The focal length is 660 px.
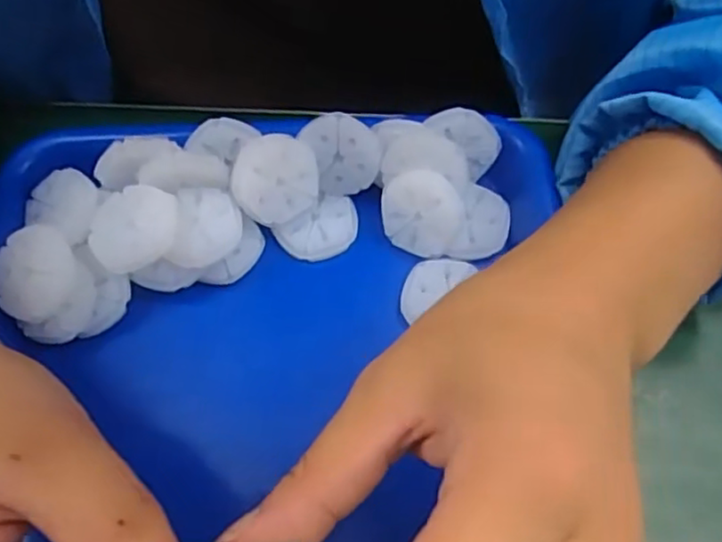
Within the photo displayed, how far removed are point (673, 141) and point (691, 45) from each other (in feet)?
0.118

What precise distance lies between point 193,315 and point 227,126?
0.090 metres

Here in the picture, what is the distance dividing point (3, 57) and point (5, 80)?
21mm

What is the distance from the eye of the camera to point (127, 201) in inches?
10.85

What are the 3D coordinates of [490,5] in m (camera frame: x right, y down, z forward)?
(0.056, -0.115, 0.285)

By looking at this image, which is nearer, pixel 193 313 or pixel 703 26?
pixel 703 26

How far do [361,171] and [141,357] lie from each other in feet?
0.432

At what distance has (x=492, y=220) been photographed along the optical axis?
0.977 feet

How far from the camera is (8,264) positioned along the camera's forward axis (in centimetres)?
26.9

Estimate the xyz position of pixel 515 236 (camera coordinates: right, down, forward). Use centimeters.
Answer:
(7.0, -1.6, 29.7)

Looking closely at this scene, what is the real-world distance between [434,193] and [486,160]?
0.039 metres

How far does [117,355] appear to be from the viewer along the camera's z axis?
0.295 metres

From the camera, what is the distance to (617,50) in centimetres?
33.0

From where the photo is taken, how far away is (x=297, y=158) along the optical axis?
11.15 inches

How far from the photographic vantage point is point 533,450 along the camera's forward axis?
144 millimetres

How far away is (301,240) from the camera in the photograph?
296 millimetres

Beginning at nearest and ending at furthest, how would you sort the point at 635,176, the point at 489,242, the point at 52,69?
the point at 635,176, the point at 489,242, the point at 52,69

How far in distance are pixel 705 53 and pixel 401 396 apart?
171 mm

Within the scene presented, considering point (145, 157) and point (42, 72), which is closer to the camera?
point (145, 157)

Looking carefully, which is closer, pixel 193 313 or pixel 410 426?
pixel 410 426

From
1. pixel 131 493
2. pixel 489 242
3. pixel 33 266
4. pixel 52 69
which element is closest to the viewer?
pixel 131 493

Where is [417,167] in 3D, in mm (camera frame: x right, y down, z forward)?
(24, -45, 284)

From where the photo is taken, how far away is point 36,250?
0.267m
